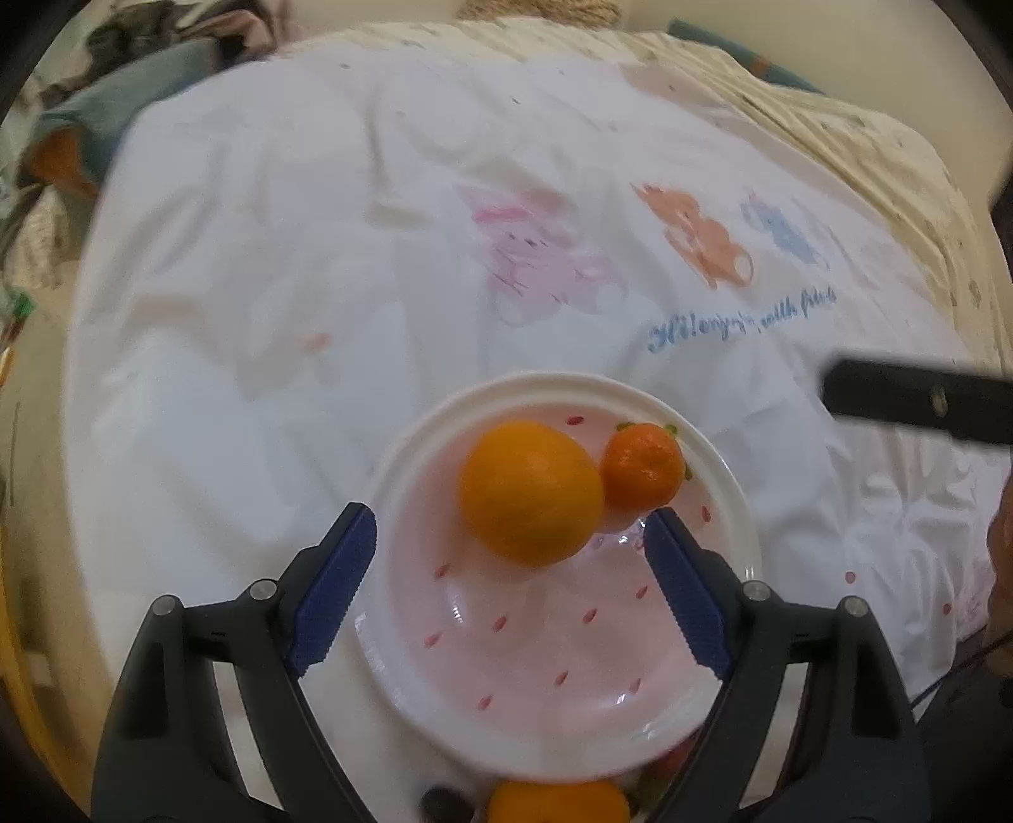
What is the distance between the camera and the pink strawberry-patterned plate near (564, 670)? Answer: 15.0 centimetres
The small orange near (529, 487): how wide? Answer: 6.2 centimetres
